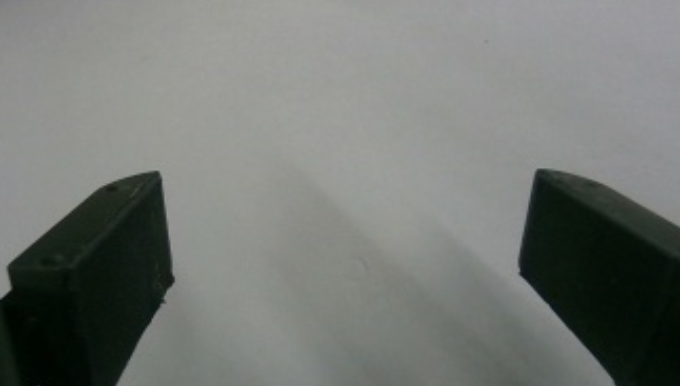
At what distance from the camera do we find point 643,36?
0.496ft

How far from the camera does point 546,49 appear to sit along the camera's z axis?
155 millimetres

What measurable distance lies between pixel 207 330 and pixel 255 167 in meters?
0.053

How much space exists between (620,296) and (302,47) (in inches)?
5.23

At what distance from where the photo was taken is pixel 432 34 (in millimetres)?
164

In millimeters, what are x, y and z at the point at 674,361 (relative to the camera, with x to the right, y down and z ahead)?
(48, 25, 68)

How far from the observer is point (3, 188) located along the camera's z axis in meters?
0.161

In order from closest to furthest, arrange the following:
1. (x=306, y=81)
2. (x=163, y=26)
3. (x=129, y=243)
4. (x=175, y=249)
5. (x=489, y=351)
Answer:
(x=129, y=243) < (x=489, y=351) < (x=175, y=249) < (x=306, y=81) < (x=163, y=26)

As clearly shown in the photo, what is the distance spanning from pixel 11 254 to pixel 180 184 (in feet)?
0.206

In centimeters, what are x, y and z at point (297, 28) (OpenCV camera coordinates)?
(-1.6, -6.2, 17.4)

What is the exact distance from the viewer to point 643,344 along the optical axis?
69mm

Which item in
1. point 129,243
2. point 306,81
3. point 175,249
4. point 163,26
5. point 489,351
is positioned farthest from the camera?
point 163,26

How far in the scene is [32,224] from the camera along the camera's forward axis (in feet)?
0.499

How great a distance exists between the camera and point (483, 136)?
5.66 inches

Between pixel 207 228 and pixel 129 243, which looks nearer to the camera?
pixel 129 243

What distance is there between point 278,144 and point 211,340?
6.6 cm

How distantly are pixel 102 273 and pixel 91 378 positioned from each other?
0.053 ft

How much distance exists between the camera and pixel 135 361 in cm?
12.6

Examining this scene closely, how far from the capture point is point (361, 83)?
15.9 centimetres

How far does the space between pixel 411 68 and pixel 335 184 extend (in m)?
0.050

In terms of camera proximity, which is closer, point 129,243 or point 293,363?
point 129,243

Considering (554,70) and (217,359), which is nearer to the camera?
(217,359)

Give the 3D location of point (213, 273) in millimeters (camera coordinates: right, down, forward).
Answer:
(-38, 24, 135)
